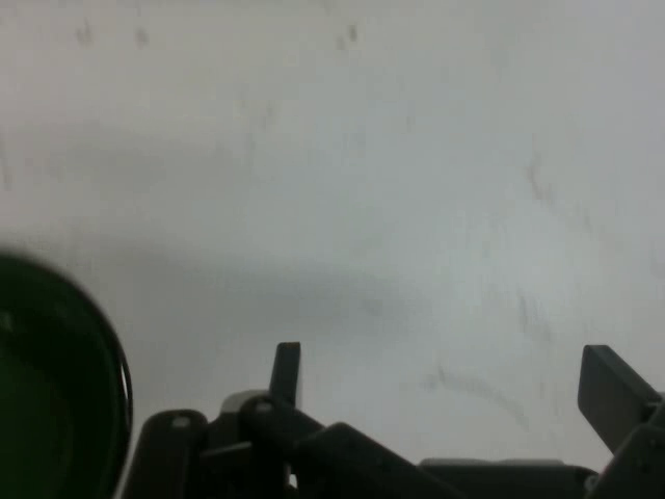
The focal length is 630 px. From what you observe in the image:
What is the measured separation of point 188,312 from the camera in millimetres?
290

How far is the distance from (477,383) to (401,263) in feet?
0.222

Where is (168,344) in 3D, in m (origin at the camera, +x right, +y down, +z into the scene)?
(-0.074, 0.043, 0.285)

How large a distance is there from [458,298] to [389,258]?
0.040 metres

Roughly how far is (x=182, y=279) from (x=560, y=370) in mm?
188

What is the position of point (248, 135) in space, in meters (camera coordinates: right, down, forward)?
(-0.043, -0.058, 0.322)

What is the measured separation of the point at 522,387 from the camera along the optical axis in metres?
0.304

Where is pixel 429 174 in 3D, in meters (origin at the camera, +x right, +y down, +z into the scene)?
(0.051, -0.040, 0.333)

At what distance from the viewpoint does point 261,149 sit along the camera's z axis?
0.321 meters

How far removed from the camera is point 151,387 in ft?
0.913

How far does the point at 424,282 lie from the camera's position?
0.313 m

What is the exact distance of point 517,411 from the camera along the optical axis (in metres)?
0.300

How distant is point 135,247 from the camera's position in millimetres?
296

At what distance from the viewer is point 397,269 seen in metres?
0.313

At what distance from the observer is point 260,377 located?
0.933 ft

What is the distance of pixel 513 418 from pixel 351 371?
0.080 metres

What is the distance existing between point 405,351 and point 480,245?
0.229 ft
